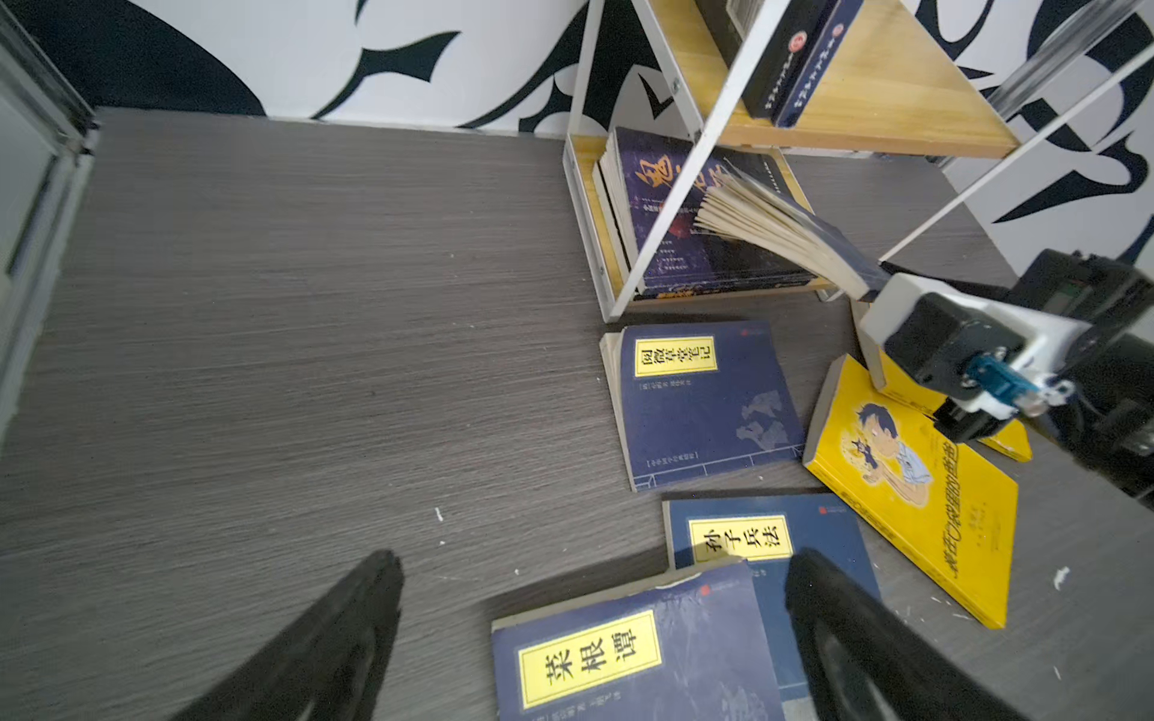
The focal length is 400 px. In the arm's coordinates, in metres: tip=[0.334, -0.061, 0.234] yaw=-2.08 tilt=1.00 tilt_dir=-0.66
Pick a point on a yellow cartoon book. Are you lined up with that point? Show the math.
Yellow cartoon book: pixel (927, 491)
Spot straight below the gripper: (514, 586)
Offset right in the picture: about 0.378 m
Offset up in the picture: about 0.071 m
Picture right, in the arm's axes = (cos(yaw), sin(yaw)) = (cos(-2.08), sin(-2.08)) = (-0.487, -0.873)
Picture up, in the arm's axes = (-sin(yaw), cos(yaw)) = (0.873, -0.487)
Move = offset right * picture right + offset up * picture up = 0.378 * (-0.487, -0.873) + 0.071 * (0.873, -0.487) = (-0.122, -0.365) m
Target = tip + move = (0.334, -0.061) + (-0.122, -0.365) = (0.212, -0.426) m
Length of the move = sqrt((-0.122)^2 + (-0.365)^2) = 0.385 m
Lined up (within 0.02 m)? 0.385 >= 0.02, so no
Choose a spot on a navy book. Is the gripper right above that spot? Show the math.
Navy book: pixel (647, 649)
Spot straight below the gripper: (514, 586)
Offset right in the picture: about 0.088 m
Offset up in the picture: about -0.034 m
Picture right, in the arm's axes = (cos(yaw), sin(yaw)) = (cos(-2.08), sin(-2.08)) = (-0.487, -0.873)
Picture up, in the arm's axes = (-sin(yaw), cos(yaw)) = (0.873, -0.487)
Move = offset right * picture right + offset up * picture up = 0.088 * (-0.487, -0.873) + (-0.034) * (0.873, -0.487) = (-0.073, -0.060) m
Target = tip + move = (0.334, -0.061) + (-0.073, -0.060) = (0.261, -0.121) m
Length of the move = sqrt((-0.073)^2 + (-0.060)^2) = 0.094 m
Lined up (within 0.02 m)? 0.094 >= 0.02, so no
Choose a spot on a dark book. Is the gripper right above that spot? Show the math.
Dark book: pixel (703, 404)
Spot straight below the gripper: (514, 586)
Offset right in the picture: about 0.157 m
Offset up in the picture: about 0.135 m
Picture right, in the arm's axes = (cos(yaw), sin(yaw)) = (cos(-2.08), sin(-2.08)) = (-0.487, -0.873)
Picture up, in the arm's axes = (-sin(yaw), cos(yaw)) = (0.873, -0.487)
Move = offset right * picture right + offset up * picture up = 0.157 * (-0.487, -0.873) + 0.135 * (0.873, -0.487) = (0.041, -0.203) m
Target = tip + move = (0.334, -0.061) + (0.041, -0.203) = (0.375, -0.264) m
Length of the move = sqrt(0.041^2 + (-0.203)^2) = 0.207 m
Lined up (within 0.02 m)? 0.207 >= 0.02, so no
